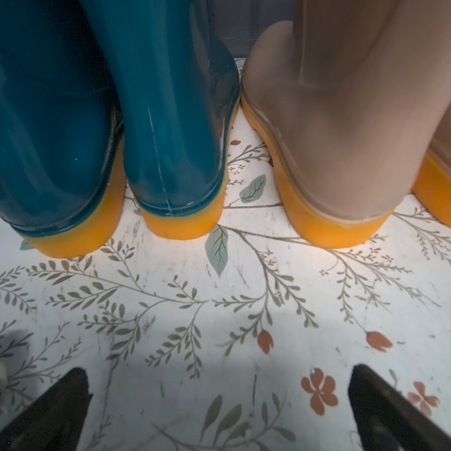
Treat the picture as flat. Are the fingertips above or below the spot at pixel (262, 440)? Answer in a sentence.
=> The fingertips appear above the spot at pixel (262, 440) in the picture.
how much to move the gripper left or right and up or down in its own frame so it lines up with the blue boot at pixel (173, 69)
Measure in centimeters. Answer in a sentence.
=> To line the gripper up with the blue boot at pixel (173, 69) in its own frame, it should move 1.6 cm to the left and 9.2 cm up.
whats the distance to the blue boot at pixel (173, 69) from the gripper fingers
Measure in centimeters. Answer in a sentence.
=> It's 10.4 cm.
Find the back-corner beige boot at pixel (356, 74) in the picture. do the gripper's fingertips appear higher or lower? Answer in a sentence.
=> In the picture, the gripper's fingertips appear lower than the back-corner beige boot at pixel (356, 74).
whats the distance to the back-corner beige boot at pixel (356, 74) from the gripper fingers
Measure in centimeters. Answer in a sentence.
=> It's 11.7 cm.
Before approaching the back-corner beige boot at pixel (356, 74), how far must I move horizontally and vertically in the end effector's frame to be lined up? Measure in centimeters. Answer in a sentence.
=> It's 5.3 cm to the right and 9.1 cm up in the gripper's frame.
